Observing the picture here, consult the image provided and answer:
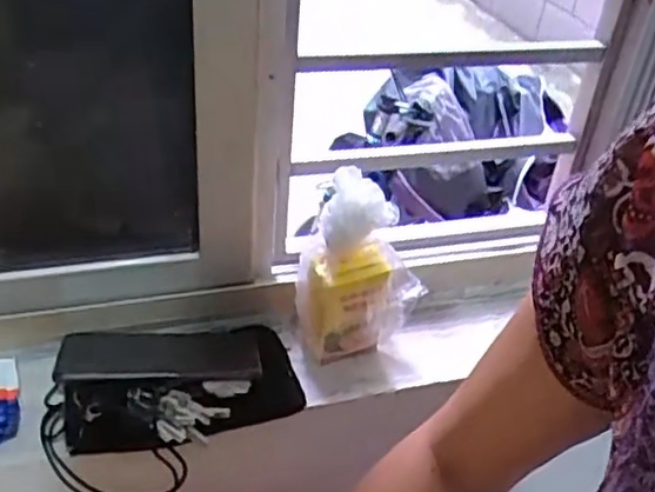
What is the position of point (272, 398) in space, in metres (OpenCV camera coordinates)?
(-0.048, 0.131, 0.624)

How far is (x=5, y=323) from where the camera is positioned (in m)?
0.629

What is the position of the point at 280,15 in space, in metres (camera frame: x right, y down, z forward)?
(-0.038, -0.185, 0.590)

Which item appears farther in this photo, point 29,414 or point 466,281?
point 466,281

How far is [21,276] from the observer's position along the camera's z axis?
61.9 cm

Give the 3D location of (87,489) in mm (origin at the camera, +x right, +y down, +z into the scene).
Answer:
(-200, 202, 608)

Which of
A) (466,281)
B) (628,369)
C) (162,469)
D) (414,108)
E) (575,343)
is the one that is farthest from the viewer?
(414,108)

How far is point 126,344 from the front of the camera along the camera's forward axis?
26.34 inches

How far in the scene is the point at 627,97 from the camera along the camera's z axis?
76.1 centimetres

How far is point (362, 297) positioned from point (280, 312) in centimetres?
10.3

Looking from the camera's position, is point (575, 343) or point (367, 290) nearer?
point (575, 343)

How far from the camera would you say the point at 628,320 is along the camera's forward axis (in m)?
0.269

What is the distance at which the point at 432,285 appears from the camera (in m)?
0.741

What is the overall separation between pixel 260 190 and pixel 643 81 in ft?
1.338

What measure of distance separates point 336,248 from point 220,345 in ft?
0.517

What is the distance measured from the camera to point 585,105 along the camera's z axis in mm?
841

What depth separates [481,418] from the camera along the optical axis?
39.1 centimetres

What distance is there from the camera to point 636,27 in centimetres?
75.3

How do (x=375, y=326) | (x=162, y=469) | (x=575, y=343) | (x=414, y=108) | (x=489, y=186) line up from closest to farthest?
(x=575, y=343), (x=162, y=469), (x=375, y=326), (x=414, y=108), (x=489, y=186)

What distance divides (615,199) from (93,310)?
0.490 m

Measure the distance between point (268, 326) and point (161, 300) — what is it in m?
0.112

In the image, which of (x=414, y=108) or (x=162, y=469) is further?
(x=414, y=108)

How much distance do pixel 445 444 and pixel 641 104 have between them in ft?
1.629
